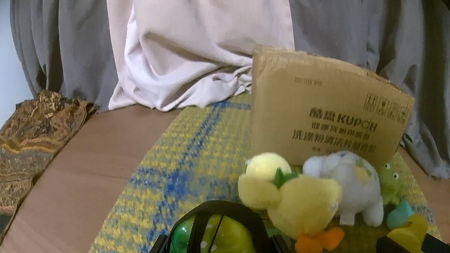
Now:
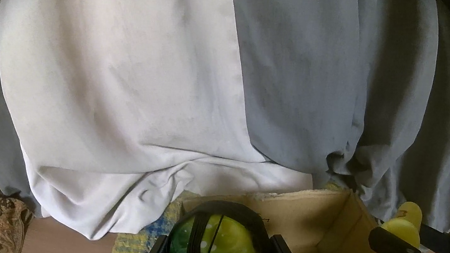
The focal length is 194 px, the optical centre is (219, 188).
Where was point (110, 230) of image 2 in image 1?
[179, 104]
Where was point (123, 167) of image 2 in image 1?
[205, 53]
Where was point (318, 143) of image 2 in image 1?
[345, 56]
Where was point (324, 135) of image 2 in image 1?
[348, 48]
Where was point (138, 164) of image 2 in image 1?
[217, 53]
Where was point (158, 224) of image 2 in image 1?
[223, 103]
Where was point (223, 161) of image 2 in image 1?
hidden
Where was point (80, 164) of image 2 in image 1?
[178, 37]
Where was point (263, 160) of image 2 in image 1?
hidden
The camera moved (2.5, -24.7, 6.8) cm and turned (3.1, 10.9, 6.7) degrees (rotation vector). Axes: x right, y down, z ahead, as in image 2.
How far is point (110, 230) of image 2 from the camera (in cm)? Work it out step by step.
Same point in image 1: (179, 104)
Lens distortion: too large to triangulate
Depth by eye: about 34.2 cm
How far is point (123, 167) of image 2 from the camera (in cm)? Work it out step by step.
Same point in image 1: (205, 53)
Lens distortion: too large to triangulate
Depth by eye: about 29.8 cm
